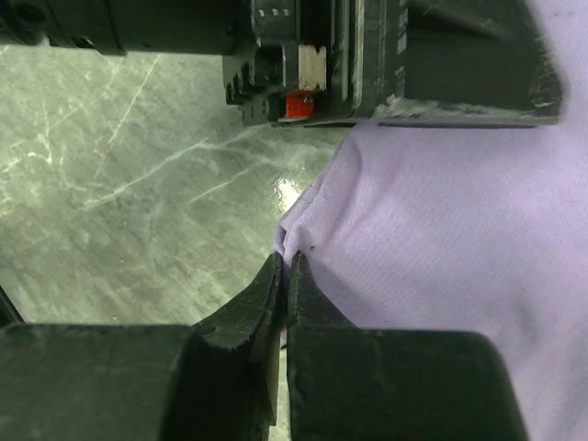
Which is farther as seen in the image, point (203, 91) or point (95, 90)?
point (95, 90)

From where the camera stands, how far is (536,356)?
0.159 meters

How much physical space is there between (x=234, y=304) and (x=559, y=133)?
14.5 cm

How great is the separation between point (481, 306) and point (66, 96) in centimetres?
29.1

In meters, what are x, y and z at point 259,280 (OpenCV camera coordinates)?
(-0.013, 0.019, 0.113)

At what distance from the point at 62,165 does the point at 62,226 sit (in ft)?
0.147

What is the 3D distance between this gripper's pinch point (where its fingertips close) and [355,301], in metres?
0.043

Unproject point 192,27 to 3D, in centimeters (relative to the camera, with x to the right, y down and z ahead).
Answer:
(-3.0, -5.3, 9.8)

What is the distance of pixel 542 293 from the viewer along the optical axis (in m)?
0.154

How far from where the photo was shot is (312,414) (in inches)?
1.15

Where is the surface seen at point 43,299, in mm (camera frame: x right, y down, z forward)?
(-203, 64, 281)

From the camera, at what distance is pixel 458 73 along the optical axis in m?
0.093

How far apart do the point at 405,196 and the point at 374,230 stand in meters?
0.021

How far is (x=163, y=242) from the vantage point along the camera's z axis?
0.779 ft

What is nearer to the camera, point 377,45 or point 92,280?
point 377,45

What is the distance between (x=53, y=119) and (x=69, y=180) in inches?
1.77

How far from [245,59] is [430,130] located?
0.099m

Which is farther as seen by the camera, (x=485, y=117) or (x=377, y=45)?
(x=485, y=117)

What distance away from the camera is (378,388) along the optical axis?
0.030 metres

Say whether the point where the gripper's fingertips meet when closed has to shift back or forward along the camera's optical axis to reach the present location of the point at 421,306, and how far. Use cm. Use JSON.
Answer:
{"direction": "forward", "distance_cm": 2.1}

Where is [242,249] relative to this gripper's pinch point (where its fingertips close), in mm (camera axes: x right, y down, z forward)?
(-31, 0, 70)

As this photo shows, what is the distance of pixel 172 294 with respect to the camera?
0.787 feet

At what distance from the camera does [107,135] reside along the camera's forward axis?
0.243m

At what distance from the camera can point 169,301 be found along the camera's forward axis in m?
0.241

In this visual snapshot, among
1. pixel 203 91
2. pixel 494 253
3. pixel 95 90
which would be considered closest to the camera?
pixel 494 253

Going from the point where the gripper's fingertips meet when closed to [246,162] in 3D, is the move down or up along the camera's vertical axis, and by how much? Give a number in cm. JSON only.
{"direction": "up", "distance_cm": 5.2}

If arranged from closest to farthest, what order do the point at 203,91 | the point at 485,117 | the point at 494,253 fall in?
the point at 485,117
the point at 494,253
the point at 203,91
